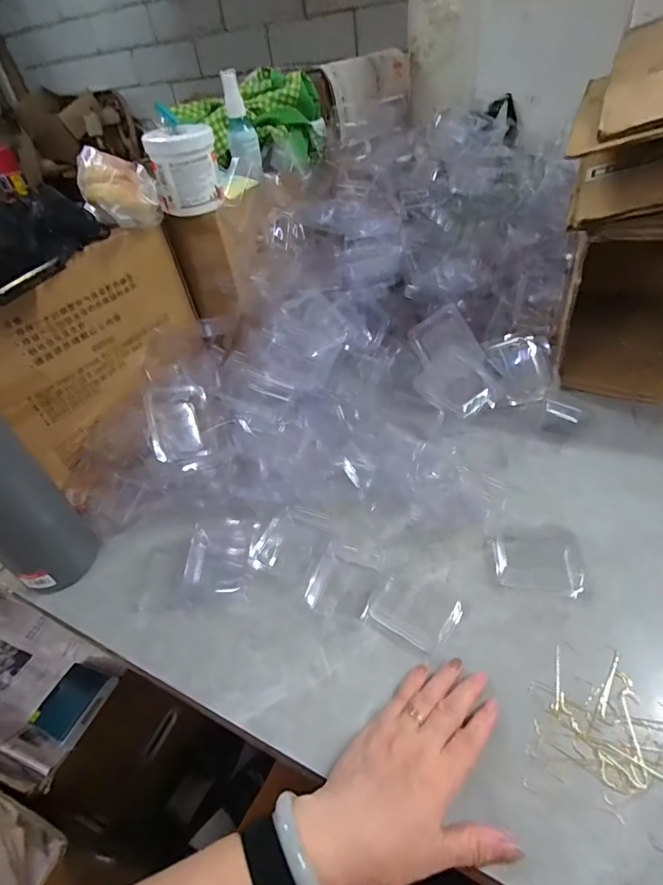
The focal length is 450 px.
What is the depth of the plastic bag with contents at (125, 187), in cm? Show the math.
Opposite edges: (77, 180), (162, 212)
Actual size ≈ 10.1 cm
Size in pixels = √((162 − 77)² + (212 − 180)²) = 91 px
Distance from the camera = focal length × actual size ÷ size in pixels = 450 × 10.1 ÷ 91 = 49.9 cm
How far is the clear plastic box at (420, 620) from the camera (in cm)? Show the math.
Opposite edges: (373, 589), (450, 634)
Actual size ≈ 8.3 cm
Size in pixels = √((450 − 373)² + (634 − 589)²) = 89 px
Distance from the camera = focal length × actual size ÷ size in pixels = 450 × 8.3 ÷ 89 = 42.0 cm
